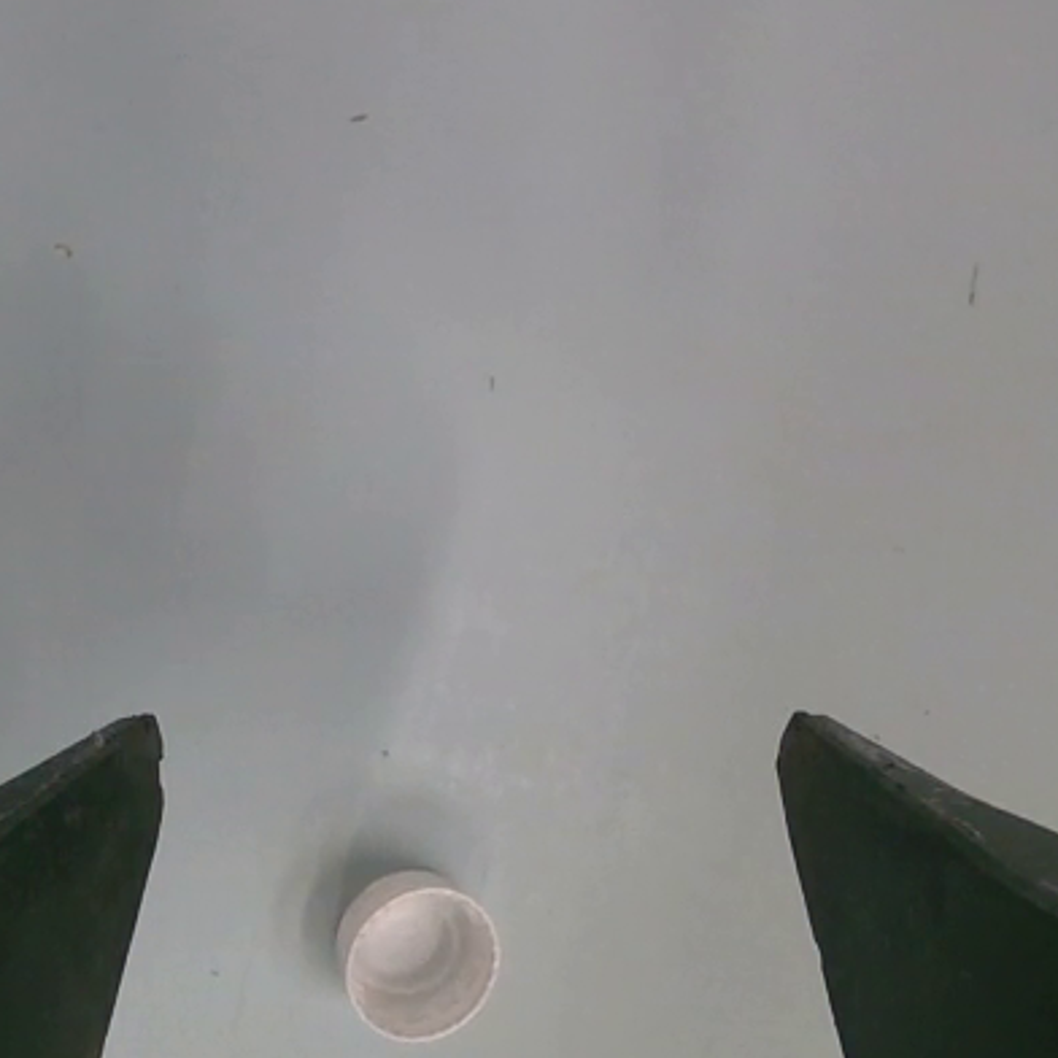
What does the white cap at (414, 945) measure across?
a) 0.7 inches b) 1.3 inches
b
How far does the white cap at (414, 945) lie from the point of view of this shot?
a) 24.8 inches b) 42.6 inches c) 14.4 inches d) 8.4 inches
d
